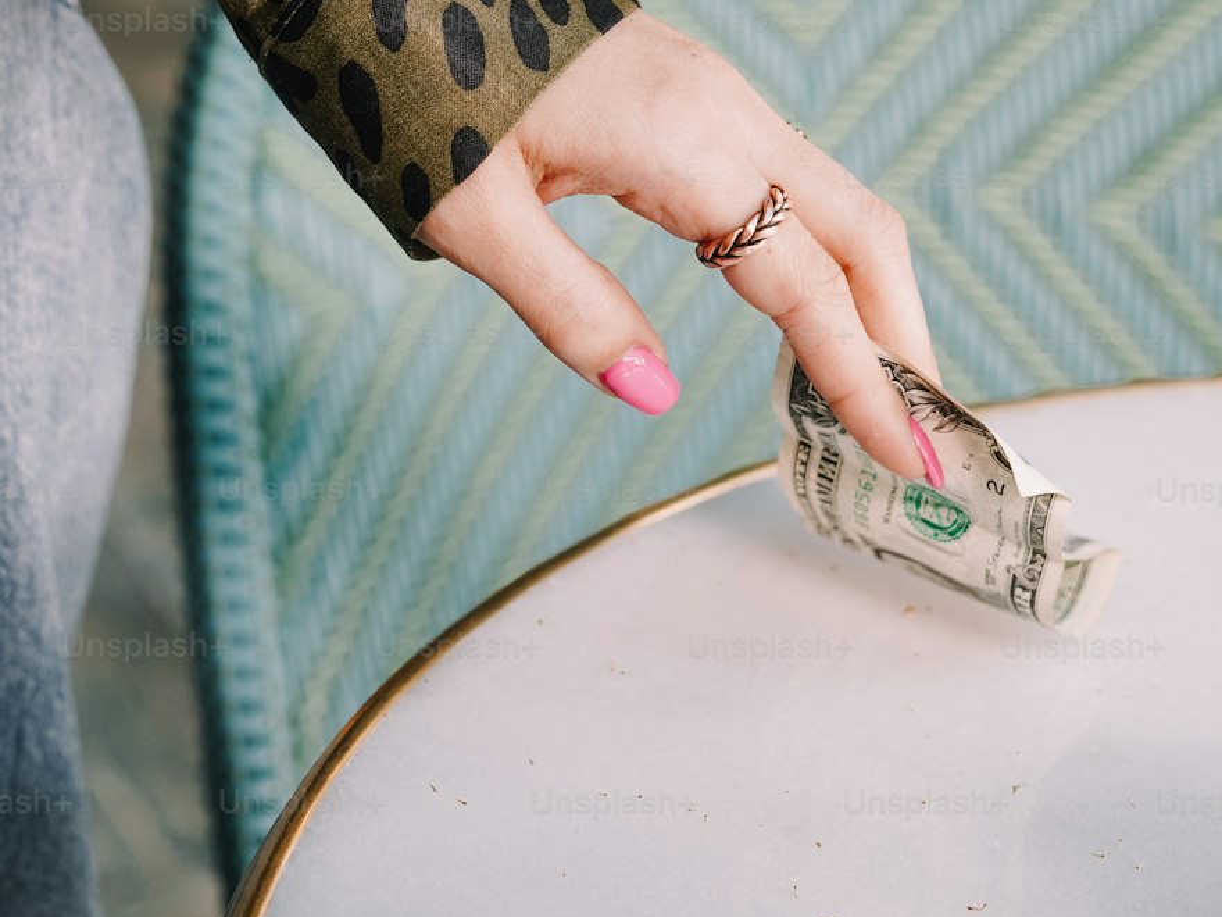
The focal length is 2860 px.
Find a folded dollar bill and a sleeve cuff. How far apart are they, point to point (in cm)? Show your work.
Folded dollar bill: at (947, 523), depth ~ 77.8 cm
Sleeve cuff: at (438, 34), depth ~ 73.2 cm
Difference in the image plane ~ 18.9 cm
Depth difference = 77.8 - 73.2 = 4.6 cm
Straight-line distance = sqrt(difference in the image plane**2 + depth difference**2) = sqrt(18.9**2 + 4.6**2) = 19.5 cm
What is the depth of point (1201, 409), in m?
0.886
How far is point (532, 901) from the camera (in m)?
0.714
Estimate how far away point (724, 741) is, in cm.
75.9
